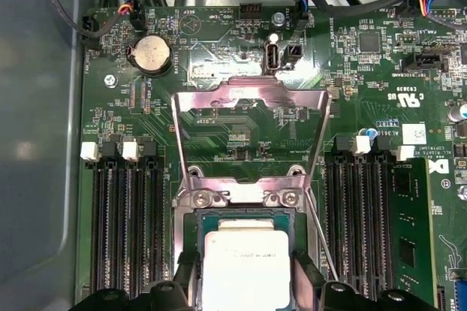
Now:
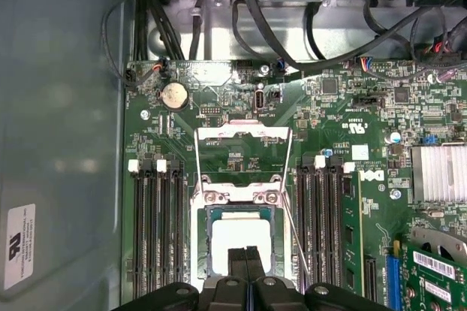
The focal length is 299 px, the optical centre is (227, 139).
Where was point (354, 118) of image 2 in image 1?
[405, 86]
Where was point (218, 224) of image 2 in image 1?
[213, 236]
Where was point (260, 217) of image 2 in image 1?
[274, 227]
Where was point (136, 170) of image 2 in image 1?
[92, 157]
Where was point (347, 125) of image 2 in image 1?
[396, 96]
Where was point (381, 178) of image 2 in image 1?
[445, 170]
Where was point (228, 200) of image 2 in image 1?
[228, 202]
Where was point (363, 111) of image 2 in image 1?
[418, 76]
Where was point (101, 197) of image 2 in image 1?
[35, 197]
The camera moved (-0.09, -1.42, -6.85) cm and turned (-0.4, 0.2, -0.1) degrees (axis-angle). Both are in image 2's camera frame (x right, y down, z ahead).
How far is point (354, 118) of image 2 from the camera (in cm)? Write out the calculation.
In image 1: (405, 86)
Lens distortion: small
With the camera's turn undone = (405, 86) rotated by (0.4, -0.2, 0.1) degrees = (404, 84)
Parallax in x = 404 − 354 = 50 px
Pixels from centre = 404 − 227 = 177 px
Depth = (focal length × move right − pixels from centre × move ahead) ÷ parallax = (299 × (-0.09) − 177 × (-6.85)) ÷ 50 = (-26.91 − (-1212.45)) ÷ 50 = 1185.54 ÷ 50 = 23.7 cm
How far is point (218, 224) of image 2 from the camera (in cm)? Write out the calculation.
In image 1: (213, 236)
Lens distortion: small
With the camera's turn undone = (213, 236) rotated by (0.4, -0.2, 0.1) degrees = (212, 234)
Parallax in y = 234 − 224 = 10 px
Pixels from centre = 234 − 139 = 95 px
Depth = (focal length × move down − pixels from centre × move ahead) ÷ parallax = (299 × (-1.42) − 95 × (-6.85)) ÷ 10 = (-424.58 − (-650.75)) ÷ 10 = 226.17 ÷ 10 = 22.6 cm
